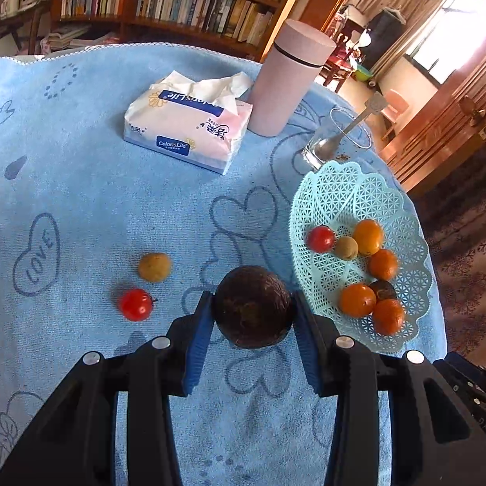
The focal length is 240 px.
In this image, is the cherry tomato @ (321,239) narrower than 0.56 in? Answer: no
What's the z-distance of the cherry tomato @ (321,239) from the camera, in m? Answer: 0.243 m
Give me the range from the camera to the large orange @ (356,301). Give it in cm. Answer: 22.2 cm
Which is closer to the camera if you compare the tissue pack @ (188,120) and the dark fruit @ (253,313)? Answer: the dark fruit
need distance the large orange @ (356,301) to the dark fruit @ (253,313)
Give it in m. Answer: 0.158 m
